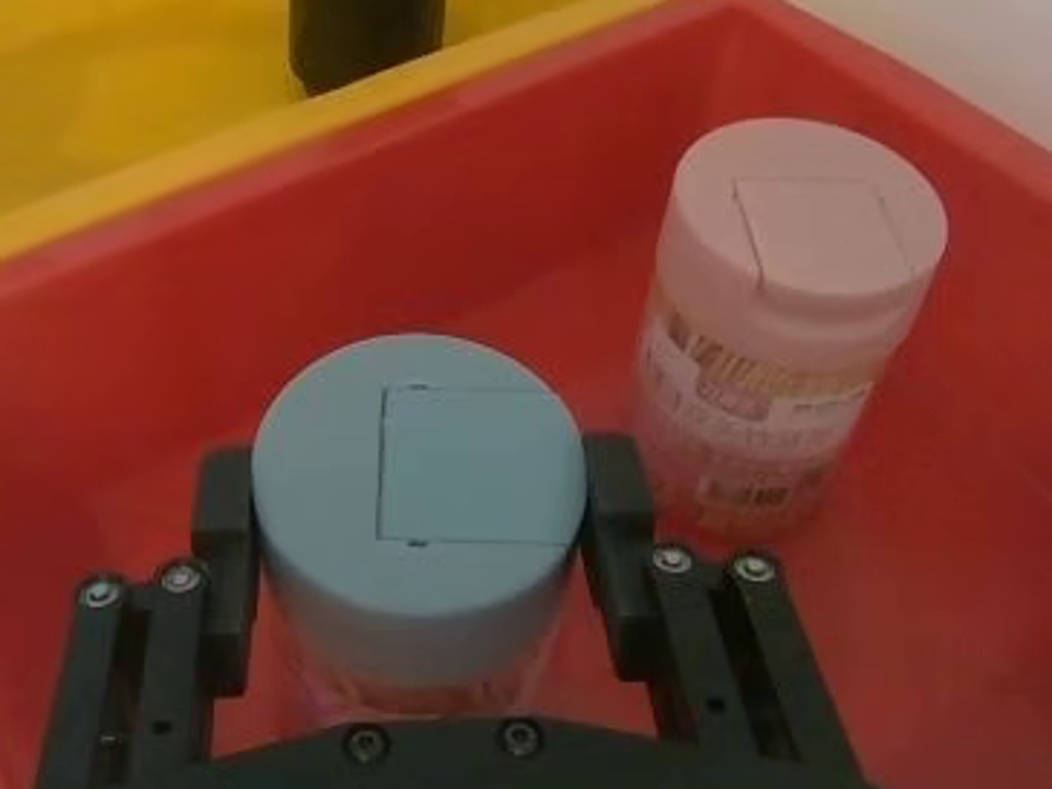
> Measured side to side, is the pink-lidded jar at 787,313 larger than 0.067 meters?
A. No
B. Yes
A
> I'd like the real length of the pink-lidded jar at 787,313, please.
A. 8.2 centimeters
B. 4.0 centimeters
A
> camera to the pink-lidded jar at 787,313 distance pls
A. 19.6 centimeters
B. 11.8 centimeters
A
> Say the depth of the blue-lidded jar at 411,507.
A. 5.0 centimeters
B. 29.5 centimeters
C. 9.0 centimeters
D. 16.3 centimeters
D
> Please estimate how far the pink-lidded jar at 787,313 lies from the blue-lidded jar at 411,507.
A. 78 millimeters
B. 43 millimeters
A
